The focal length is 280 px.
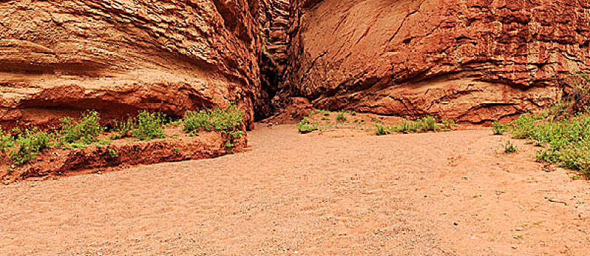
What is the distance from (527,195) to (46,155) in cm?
685

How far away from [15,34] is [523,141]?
397 inches

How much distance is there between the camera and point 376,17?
1301cm

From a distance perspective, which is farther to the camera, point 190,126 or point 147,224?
point 190,126

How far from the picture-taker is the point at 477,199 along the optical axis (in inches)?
118

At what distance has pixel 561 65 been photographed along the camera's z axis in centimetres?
1016

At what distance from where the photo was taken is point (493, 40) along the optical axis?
1029 cm

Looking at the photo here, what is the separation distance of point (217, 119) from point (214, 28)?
3.68m

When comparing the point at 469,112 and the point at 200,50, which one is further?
the point at 469,112

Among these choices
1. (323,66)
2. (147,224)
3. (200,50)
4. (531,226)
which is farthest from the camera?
(323,66)

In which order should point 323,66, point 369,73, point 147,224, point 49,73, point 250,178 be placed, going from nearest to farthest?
point 147,224 < point 250,178 < point 49,73 < point 369,73 < point 323,66

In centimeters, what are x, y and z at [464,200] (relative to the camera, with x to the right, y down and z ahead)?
(184, 79, 305)

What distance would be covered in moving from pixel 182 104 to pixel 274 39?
52.8 ft

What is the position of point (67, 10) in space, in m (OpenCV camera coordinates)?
(-4.72, -2.43, 5.83)

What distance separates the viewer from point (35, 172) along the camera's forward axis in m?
4.52

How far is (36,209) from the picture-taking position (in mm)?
3357

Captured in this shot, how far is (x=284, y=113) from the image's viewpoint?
58.4ft

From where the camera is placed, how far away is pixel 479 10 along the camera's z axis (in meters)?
10.4

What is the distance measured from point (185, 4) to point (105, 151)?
186 inches

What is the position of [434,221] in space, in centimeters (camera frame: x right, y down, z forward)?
(131, 88, 264)

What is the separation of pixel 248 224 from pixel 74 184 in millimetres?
3232

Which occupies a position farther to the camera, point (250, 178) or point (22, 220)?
point (250, 178)

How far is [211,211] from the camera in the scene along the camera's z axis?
10.9 feet
